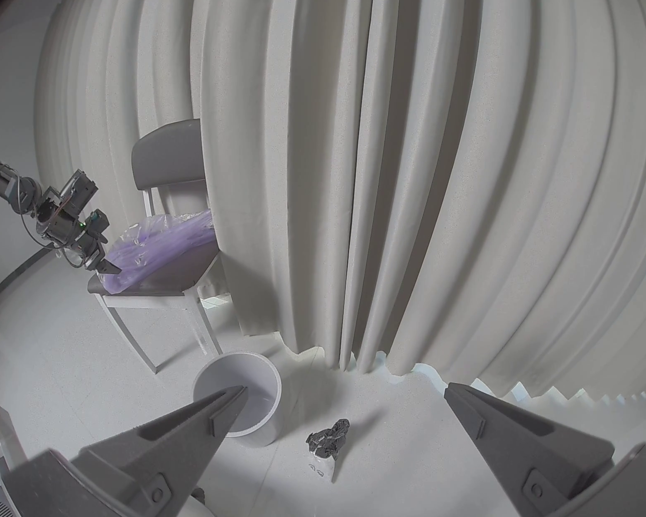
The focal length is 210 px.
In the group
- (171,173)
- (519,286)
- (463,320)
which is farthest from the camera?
(171,173)

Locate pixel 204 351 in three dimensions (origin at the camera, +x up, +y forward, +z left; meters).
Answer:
(-0.365, 0.776, 0.495)

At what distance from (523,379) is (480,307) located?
1.465 ft

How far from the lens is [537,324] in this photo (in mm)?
415

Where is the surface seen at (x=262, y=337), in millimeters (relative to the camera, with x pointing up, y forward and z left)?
(-327, 858, 262)

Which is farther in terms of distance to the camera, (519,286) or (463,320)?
(463,320)

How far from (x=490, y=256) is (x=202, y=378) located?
2.605 feet

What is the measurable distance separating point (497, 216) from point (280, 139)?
0.52 metres

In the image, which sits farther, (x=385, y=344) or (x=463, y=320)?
(x=385, y=344)

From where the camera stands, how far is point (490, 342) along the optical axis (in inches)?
18.89

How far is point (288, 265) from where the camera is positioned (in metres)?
0.57

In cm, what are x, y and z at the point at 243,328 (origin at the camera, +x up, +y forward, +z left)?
(-27.3, 81.0, 32.5)

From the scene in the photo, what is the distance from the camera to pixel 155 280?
449mm

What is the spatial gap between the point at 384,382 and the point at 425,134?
2.514 feet

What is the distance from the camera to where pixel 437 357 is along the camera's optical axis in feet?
2.15

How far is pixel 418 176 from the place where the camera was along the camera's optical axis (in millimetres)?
374

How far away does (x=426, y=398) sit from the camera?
0.62 m

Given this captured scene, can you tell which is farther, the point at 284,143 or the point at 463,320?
the point at 463,320

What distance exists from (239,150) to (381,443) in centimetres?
91.9

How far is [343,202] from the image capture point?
17.10 inches

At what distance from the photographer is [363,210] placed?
1.382 feet

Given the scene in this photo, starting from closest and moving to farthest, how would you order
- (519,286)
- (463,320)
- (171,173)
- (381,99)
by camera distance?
(381,99), (519,286), (463,320), (171,173)

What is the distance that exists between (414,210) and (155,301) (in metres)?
0.66
